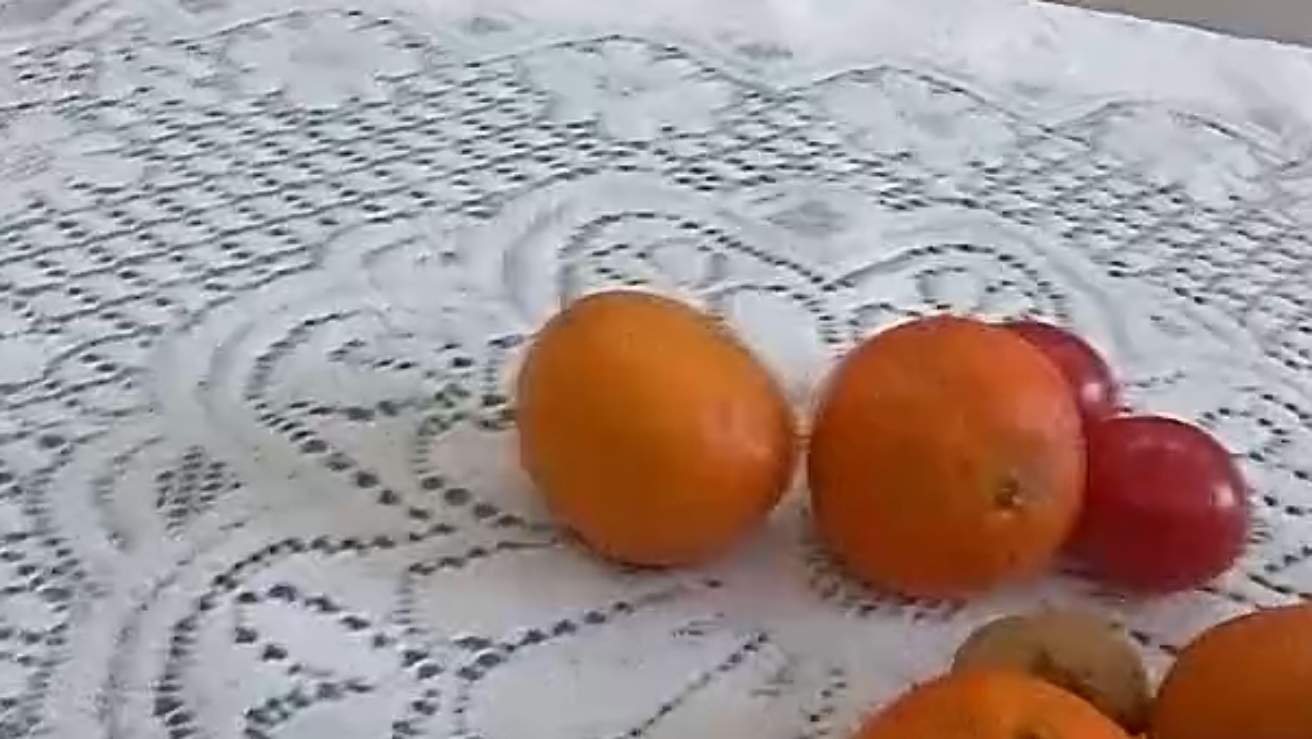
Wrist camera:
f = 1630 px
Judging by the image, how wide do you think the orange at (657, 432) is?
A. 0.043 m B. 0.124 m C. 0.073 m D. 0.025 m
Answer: A
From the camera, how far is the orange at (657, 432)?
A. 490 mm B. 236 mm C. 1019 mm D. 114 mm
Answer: B
